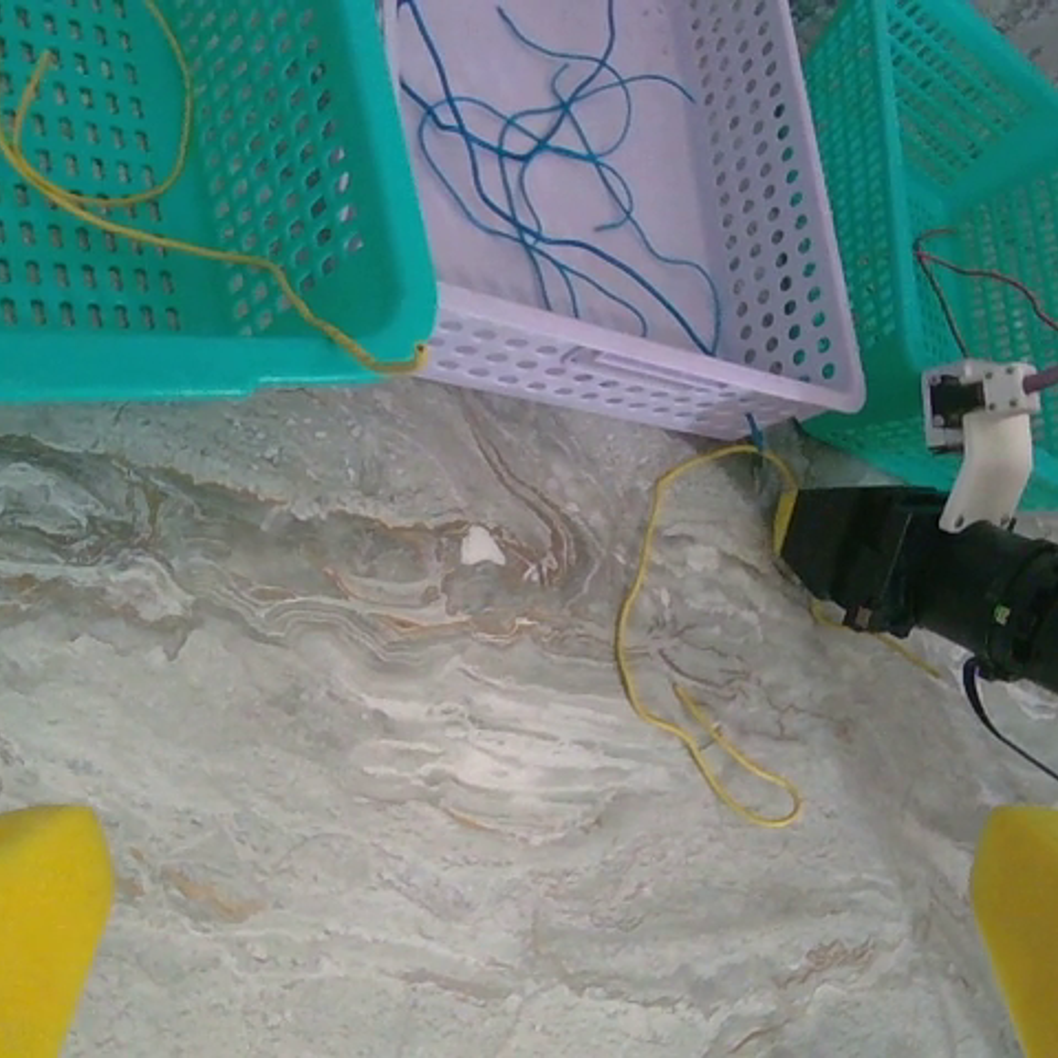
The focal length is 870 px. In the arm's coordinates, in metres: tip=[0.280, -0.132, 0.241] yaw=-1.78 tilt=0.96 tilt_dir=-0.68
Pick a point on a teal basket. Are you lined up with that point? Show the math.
Teal basket: at (54, 309)
Where the gripper would land, going straight down: (147, 864)
Offset right in the picture ≈ -0.060 m
Offset up in the picture ≈ 0.180 m
Picture right, in the arm's axes = (cos(yaw), sin(yaw)) = (cos(-1.78), sin(-1.78)) = (-0.208, -0.978)
Picture up, in the arm's axes = (-sin(yaw), cos(yaw)) = (0.978, -0.208)
Move = offset right × picture right + offset up × picture up = -0.060 × (-0.208, -0.978) + 0.180 × (0.978, -0.208) = (0.189, 0.021) m
Goal = tip + move = (0.280, -0.132) + (0.189, 0.021) = (0.469, -0.111) m
Length of the move = √(0.189² + 0.021²) = 0.190 m
Lined up (within 0.02 m)? 0.190 ≥ 0.02, so no
